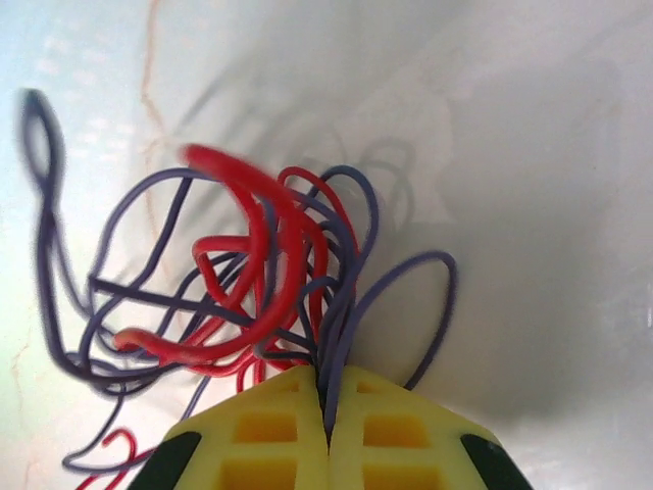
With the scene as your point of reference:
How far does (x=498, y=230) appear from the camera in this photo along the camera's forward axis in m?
0.077

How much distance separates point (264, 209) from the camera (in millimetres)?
86

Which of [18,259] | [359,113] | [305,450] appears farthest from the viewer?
[18,259]

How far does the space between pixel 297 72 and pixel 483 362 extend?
7.3 cm

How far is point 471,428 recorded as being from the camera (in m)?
0.066

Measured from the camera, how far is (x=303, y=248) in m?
0.085

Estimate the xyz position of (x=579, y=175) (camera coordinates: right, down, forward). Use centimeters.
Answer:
(4.5, -1.2, 7.0)

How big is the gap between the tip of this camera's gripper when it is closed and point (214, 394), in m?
0.045

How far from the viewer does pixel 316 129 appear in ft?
0.286

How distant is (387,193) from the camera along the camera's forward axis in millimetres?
84

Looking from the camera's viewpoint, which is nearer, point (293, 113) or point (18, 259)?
point (293, 113)

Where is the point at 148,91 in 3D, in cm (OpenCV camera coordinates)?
(-4.6, -4.0, 10.3)

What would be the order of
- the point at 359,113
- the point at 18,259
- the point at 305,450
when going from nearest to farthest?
the point at 305,450 < the point at 359,113 < the point at 18,259

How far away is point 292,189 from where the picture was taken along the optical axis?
0.091 m

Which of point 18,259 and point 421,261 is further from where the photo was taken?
point 18,259

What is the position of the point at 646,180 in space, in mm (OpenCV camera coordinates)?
(53, -11, 66)

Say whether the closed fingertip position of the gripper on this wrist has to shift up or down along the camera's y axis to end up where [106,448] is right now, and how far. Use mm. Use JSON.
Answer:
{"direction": "down", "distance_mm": 45}

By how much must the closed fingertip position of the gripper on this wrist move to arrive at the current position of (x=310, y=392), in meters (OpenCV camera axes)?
(-0.004, -0.005, -0.016)

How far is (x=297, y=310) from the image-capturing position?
9.4 centimetres

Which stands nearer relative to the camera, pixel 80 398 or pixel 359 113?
pixel 359 113

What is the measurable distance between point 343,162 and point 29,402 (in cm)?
17.5

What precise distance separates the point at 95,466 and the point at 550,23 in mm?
203

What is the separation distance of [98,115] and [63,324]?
0.079m

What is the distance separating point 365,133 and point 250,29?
0.035m

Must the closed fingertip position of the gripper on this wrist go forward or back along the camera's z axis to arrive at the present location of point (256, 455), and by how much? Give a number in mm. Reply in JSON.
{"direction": "back", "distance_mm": 35}

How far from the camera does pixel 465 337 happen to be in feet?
0.279
